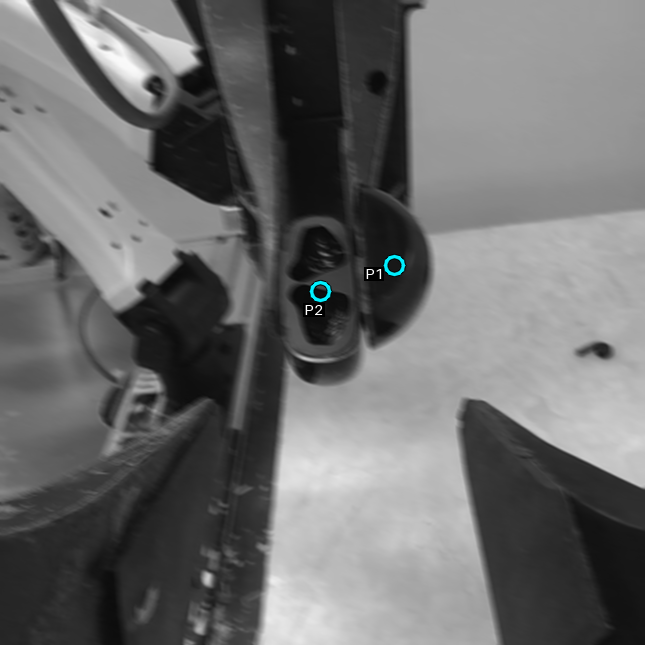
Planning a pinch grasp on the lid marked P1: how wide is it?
It's about 1.6cm across.
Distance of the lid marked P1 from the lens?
13.0cm or so.
